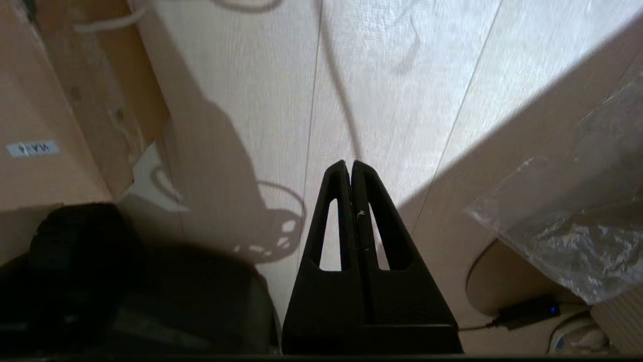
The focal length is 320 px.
Input: Depth-wise, how much farther is the surface at x=45, y=193 than the surface at x=32, y=16 (centimeters)?
Output: about 5.1 cm
Input: Depth-wise, how much farther is the surface at x=553, y=264 than the surface at x=19, y=66 (centimeters)?
Output: about 35.4 cm
Input: Depth-wise, how much farther is the surface at x=204, y=191 than the surface at x=187, y=32 (centimeters)?
Output: about 14.8 cm
Input: What's the distance to the surface at x=257, y=173 from the camera position (centimeters)?
Output: about 51.5 cm
Input: Say how far the surface at x=32, y=16 is from the surface at x=257, y=173. Measure in centimeters.
Output: about 32.2 cm
